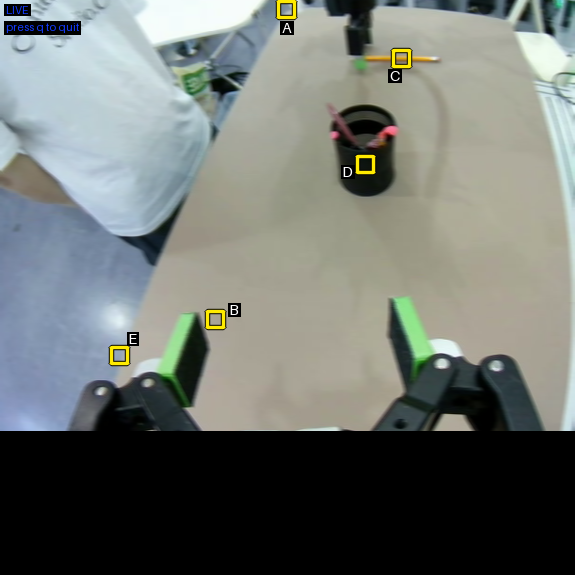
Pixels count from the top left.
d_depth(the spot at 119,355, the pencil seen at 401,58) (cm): 84.3
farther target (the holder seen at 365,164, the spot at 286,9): spot at 286,9
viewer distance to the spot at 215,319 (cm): 43.9
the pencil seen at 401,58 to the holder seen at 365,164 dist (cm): 34.2
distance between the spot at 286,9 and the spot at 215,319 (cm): 301.7
